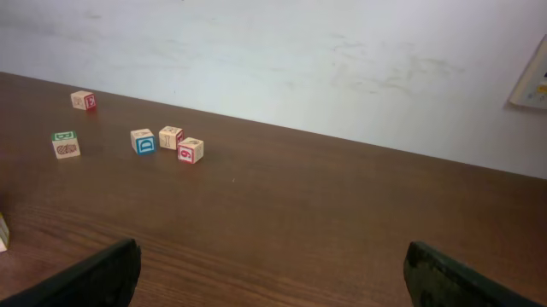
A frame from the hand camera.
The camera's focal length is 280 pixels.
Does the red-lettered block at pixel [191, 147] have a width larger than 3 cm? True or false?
True
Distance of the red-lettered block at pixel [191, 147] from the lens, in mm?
445 mm
